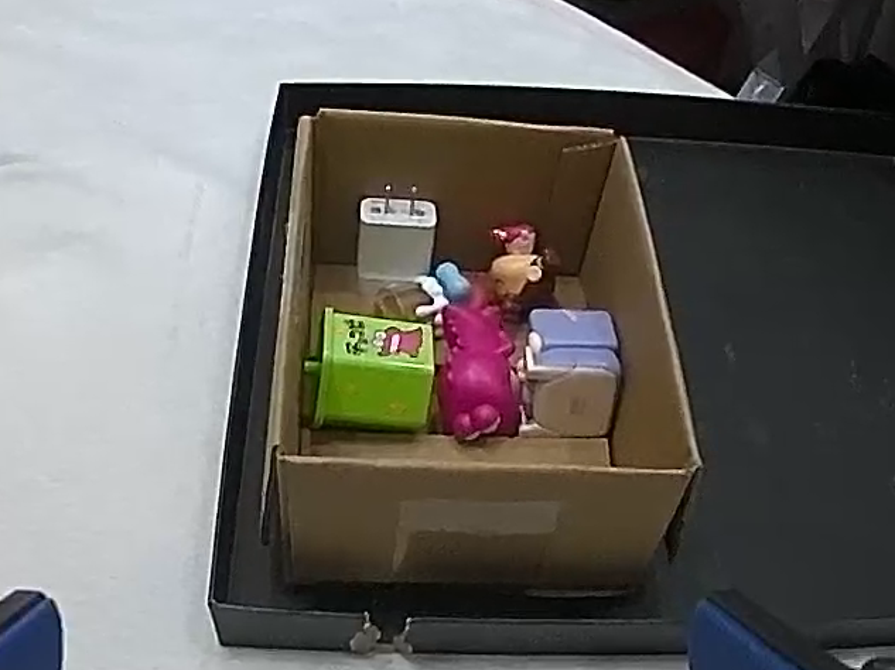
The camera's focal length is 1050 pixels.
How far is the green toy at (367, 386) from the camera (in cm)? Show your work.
Physical size ≈ 4.8 cm
Edges: (365, 430), (372, 319)
Size in the image = √((372 - 365)² + (430 - 319)²) = 111 px
Depth = focal length × physical size / size in the image = 1050 × 4.8 / 111 = 45.4 cm
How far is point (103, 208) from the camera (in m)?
0.58
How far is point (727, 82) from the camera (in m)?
1.12
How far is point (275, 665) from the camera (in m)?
0.41
